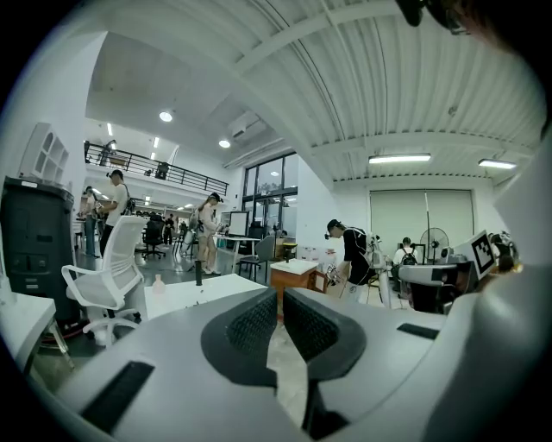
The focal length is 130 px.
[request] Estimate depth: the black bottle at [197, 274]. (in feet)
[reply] roughly 2.5 ft
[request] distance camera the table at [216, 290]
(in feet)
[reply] roughly 2.5 ft
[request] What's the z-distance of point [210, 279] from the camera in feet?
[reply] roughly 2.9 ft
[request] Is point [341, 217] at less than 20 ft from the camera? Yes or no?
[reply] yes
